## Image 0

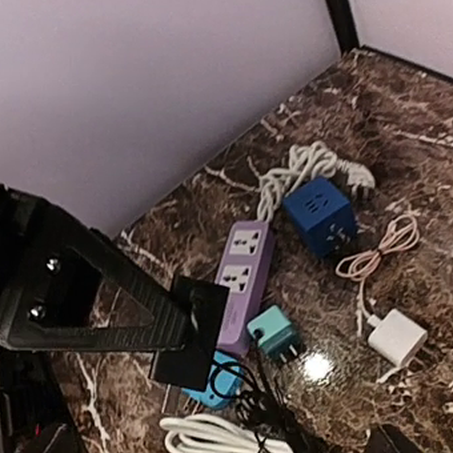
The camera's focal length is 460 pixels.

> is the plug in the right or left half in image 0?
right
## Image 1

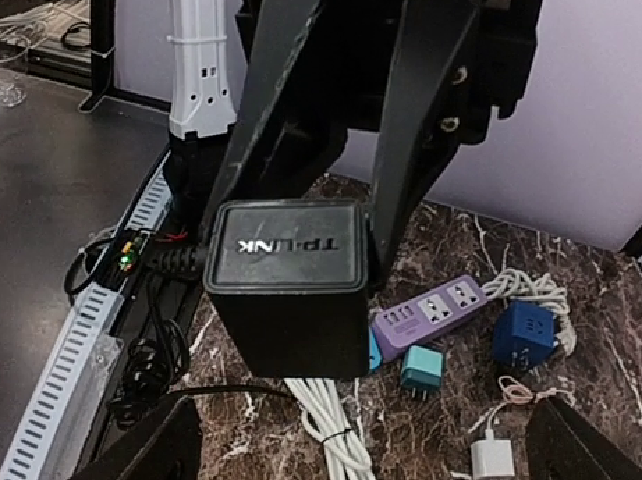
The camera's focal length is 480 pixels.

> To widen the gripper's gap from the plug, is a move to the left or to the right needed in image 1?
left
